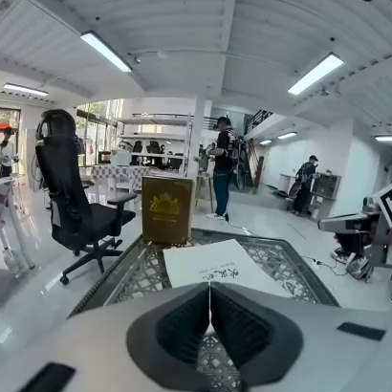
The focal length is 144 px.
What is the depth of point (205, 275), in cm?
35.2
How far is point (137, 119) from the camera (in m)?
3.044
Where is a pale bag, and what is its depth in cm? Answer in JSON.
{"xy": [220, 264], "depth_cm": 40.0}
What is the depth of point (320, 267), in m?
1.526
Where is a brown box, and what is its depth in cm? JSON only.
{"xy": [167, 210], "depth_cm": 44.6}
